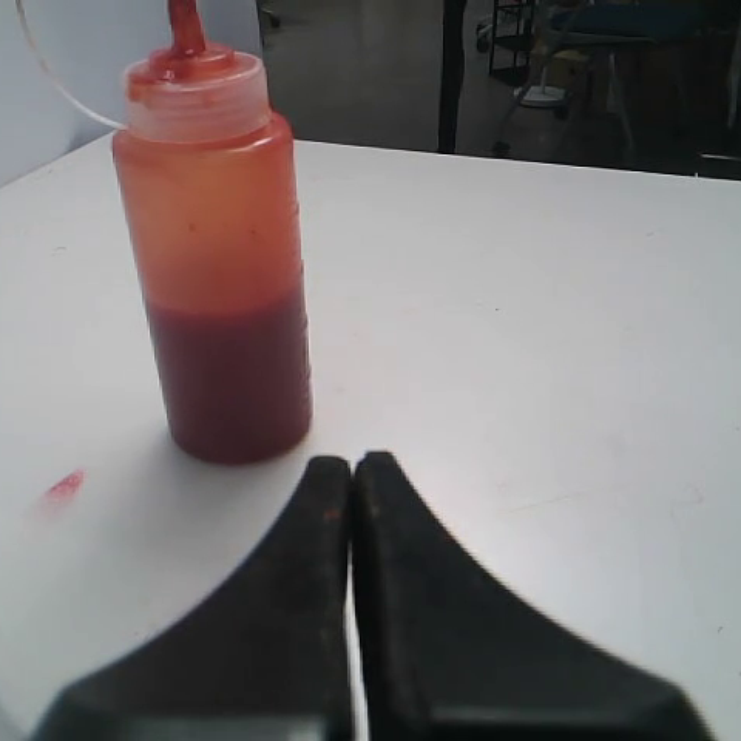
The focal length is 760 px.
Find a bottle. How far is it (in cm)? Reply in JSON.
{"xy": [204, 150], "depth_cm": 26.1}
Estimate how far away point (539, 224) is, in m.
0.558
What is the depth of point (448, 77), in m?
1.526
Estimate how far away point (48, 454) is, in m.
0.360
